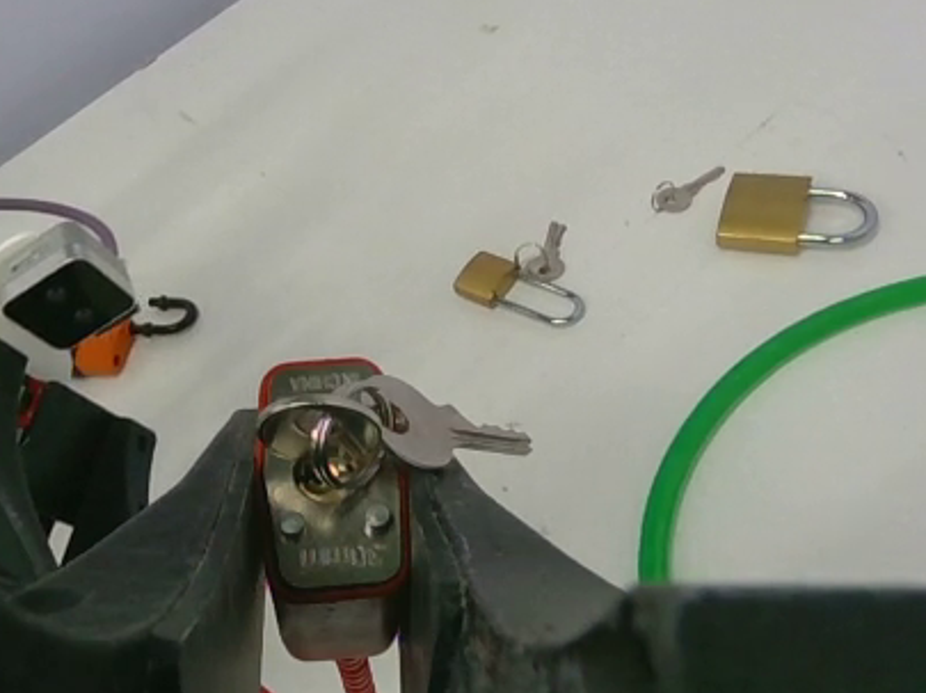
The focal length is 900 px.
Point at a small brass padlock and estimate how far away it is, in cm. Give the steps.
Position in the image: (485, 282)
Edges: (460, 271), (585, 308)
Span in the image = √((585 − 460)² + (308 − 271)²) = 130 px
True span ≈ 7.3 cm
Distance = focal length × true span / span in the image = 900 × 7.3 / 130 = 50.5 cm
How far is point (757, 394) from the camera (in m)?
0.411
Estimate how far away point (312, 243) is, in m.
0.593
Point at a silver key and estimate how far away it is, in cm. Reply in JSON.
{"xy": [426, 431], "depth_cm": 12.7}
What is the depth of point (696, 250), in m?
0.476
